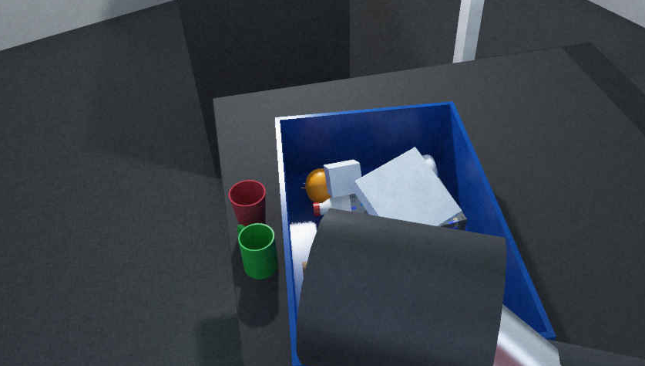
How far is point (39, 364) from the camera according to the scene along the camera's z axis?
1876mm

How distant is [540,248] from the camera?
48.23 inches

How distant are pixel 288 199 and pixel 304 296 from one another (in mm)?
1007

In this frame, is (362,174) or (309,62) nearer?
(362,174)

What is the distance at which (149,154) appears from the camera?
2.59 metres

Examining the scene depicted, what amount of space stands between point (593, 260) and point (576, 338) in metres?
0.20

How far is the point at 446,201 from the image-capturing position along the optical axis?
44.62 inches

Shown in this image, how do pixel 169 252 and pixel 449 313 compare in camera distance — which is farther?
pixel 169 252

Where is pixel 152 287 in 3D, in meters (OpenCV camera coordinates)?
(-0.601, 0.368, 2.074)

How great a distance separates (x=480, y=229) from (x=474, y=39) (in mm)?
1279

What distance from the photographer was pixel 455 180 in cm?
132.2

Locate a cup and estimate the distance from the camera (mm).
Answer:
(246,197), 1272 mm

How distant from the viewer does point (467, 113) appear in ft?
5.11

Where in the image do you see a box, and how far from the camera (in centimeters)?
(406, 191), 112.8 centimeters

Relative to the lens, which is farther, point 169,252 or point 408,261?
point 169,252

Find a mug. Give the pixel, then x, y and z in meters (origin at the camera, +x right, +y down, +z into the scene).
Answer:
(261,258), at (-0.119, 0.147, 1.151)

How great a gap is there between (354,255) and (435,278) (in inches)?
1.89

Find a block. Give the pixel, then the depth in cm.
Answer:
(341, 177), 122.6 cm

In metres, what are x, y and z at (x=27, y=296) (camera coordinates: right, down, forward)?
(-1.037, 0.397, 2.068)

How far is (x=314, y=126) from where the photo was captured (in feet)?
4.31

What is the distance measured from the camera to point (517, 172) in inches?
54.71
